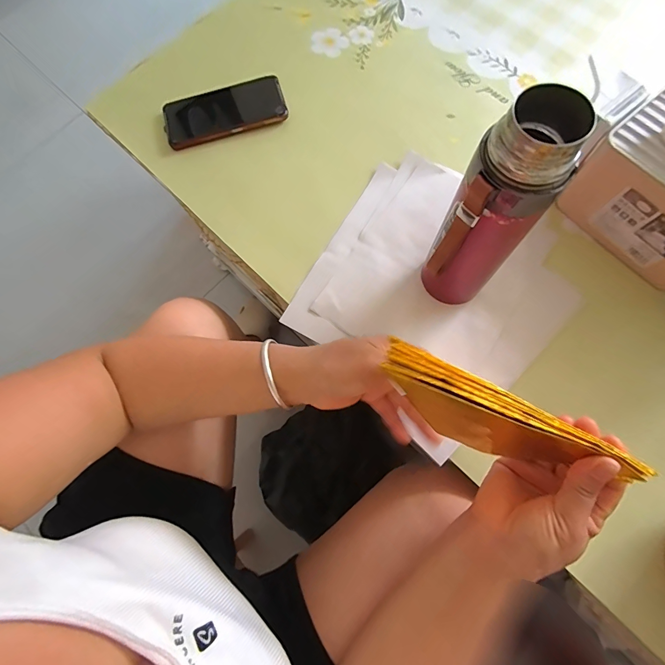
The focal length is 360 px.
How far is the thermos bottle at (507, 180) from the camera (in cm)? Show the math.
Opposite edges: (577, 91), (428, 292)
Actual size across the line of sight ≈ 21.3 cm
Size in the image = √((577 - 428)² + (292 - 91)²) = 250 px
Depth = focal length · actual size / size in the image = 360 · 21.3 / 250 = 30.7 cm
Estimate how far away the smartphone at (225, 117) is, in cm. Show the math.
Opposite edges: (164, 129), (283, 96)
Actual size across the line of sight ≈ 16.8 cm
Size in the image = √((283 - 164)² + (129 - 96)²) = 123 px
Depth = focal length · actual size / size in the image = 360 · 16.8 / 123 = 49.2 cm
